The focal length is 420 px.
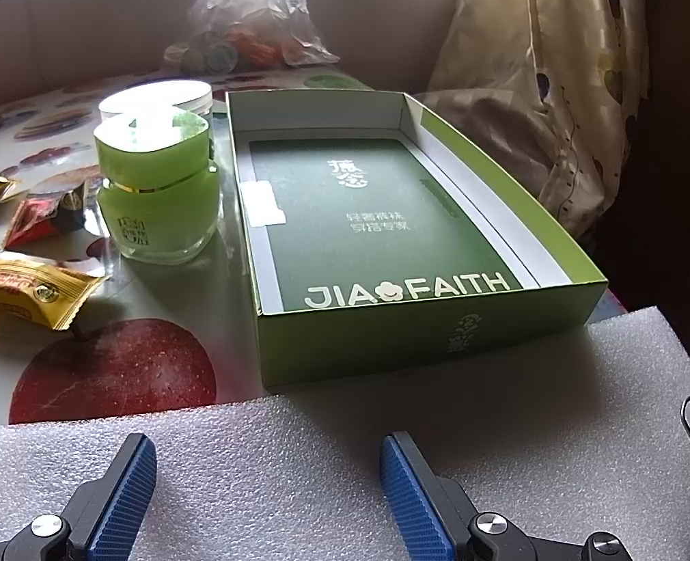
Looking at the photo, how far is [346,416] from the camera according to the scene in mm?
131

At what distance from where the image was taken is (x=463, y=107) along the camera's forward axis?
61.7 cm

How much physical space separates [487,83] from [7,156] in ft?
2.421

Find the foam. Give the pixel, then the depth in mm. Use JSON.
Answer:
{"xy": [267, 551], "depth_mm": 94}

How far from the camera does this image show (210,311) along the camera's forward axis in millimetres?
168

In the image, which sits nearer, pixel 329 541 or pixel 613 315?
pixel 329 541

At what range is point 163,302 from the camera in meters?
0.168

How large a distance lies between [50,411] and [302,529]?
0.328ft

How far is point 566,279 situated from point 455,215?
0.082m

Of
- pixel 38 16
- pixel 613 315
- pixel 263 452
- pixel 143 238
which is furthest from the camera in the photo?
pixel 38 16

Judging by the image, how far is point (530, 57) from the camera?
0.593 m

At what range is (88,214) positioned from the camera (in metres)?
0.215

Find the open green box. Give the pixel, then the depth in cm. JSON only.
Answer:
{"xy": [404, 236], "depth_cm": 22.0}

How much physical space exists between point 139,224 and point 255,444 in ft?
0.358

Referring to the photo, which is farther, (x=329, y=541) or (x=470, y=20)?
(x=470, y=20)

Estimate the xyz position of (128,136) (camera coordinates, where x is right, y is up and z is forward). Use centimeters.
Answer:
(-8.8, 6.4, 15.4)

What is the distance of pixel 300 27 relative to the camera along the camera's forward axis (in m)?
0.471

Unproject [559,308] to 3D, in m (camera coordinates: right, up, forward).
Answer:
(0.088, -0.009, 0.156)

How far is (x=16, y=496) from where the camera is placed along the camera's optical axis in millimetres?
87
